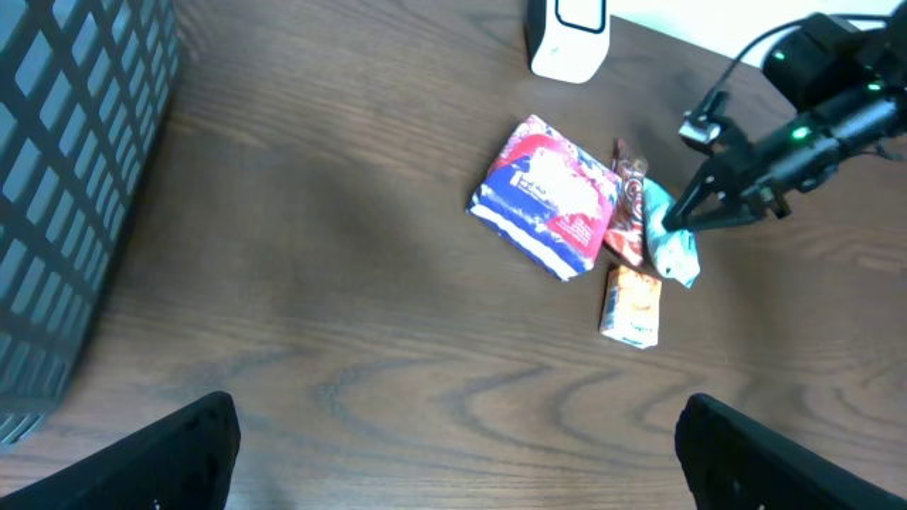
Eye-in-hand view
> Does the purple-and-red packet come in wider than 30 cm?
no
> Imagine sliding the white barcode scanner located at [569, 23] to where the purple-and-red packet located at [546, 196] is: how far left/right, up/down and forward/back does it go, by the camera's axes?
left by 3.9 cm / down by 20.6 cm / back by 6.1 cm
